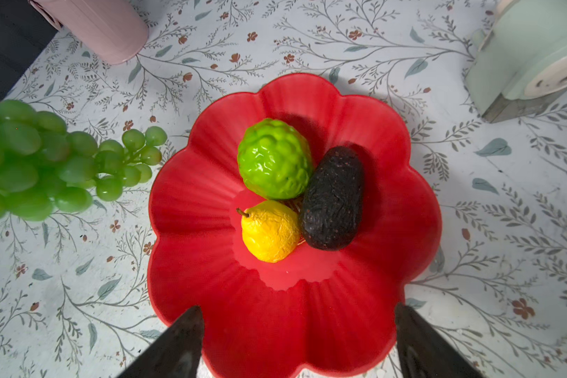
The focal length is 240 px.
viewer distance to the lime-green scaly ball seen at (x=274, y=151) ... 19.4 cm
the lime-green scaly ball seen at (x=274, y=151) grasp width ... 6.7 cm
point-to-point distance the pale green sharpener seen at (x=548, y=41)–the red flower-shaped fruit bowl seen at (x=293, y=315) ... 27.4 cm
